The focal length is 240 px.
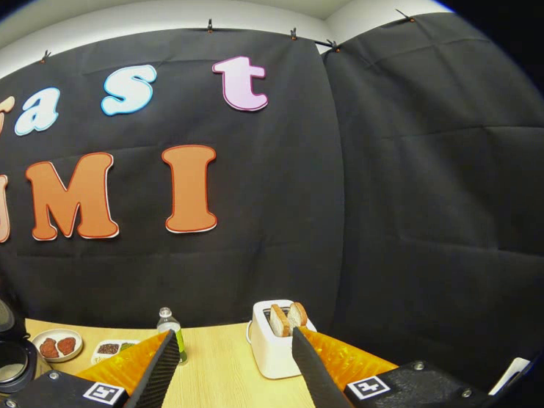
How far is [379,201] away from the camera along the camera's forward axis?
0.723 meters

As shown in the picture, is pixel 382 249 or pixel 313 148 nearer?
pixel 382 249

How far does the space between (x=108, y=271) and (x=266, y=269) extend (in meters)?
0.548

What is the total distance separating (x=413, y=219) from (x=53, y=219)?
114.3 centimetres

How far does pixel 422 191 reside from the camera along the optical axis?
58.9 centimetres

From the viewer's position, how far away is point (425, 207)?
0.579 meters

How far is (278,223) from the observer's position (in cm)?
78.2

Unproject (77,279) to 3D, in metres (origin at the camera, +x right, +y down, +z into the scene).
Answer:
(-0.657, 0.283, 0.553)

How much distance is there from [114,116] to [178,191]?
1.223 ft

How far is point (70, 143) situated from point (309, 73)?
931 millimetres

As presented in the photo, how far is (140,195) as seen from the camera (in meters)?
0.635

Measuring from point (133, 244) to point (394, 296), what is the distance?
86.3cm

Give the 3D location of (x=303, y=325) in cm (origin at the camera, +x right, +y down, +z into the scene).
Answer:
(7.7, 28.4, 42.8)

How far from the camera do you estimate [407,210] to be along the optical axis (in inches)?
24.82

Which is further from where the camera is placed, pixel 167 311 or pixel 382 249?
pixel 382 249

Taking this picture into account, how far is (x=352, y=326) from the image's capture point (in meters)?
0.744

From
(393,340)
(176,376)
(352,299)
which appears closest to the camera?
(176,376)

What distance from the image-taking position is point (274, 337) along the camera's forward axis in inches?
15.82

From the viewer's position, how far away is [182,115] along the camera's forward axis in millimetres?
665

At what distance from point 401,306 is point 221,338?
0.584m

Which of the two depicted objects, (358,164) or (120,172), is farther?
(358,164)

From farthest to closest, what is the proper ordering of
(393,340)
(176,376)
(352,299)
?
(352,299), (393,340), (176,376)

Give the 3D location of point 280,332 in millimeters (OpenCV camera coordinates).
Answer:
(28, 297, 415)
